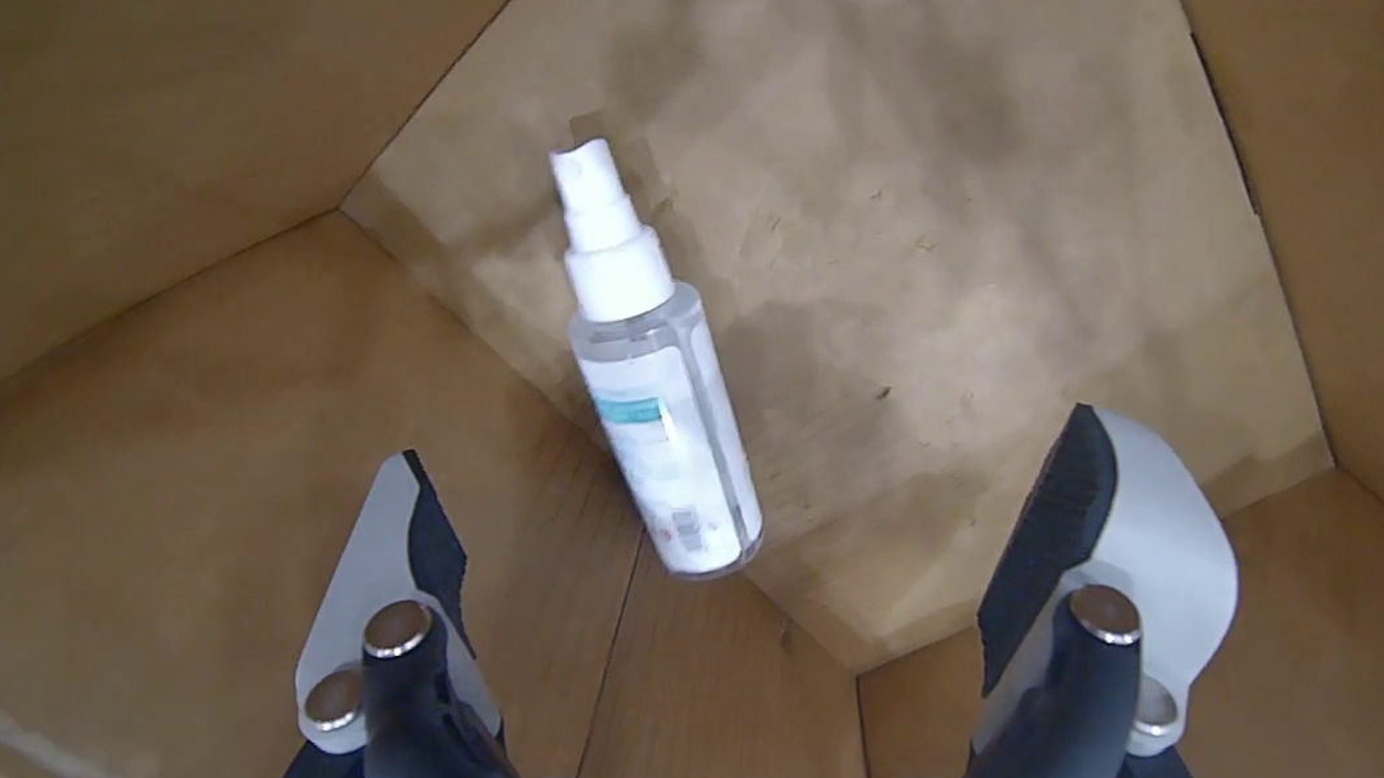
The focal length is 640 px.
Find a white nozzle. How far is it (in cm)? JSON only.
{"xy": [619, 270], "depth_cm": 17.3}
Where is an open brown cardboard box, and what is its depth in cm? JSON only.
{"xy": [208, 22], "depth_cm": 7.8}
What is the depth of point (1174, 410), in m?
0.226
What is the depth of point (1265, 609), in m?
0.216
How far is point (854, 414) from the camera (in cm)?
22.9
